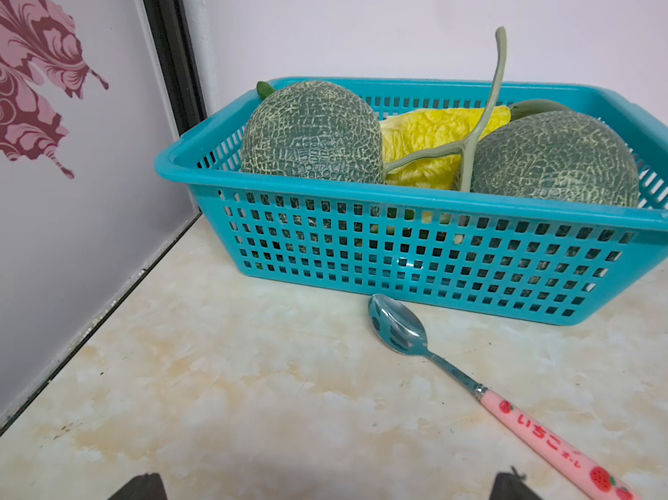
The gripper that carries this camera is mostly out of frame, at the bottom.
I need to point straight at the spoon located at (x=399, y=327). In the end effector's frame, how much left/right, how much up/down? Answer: 2.2 inches right, then 1.3 inches down
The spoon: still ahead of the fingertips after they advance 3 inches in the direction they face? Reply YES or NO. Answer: YES
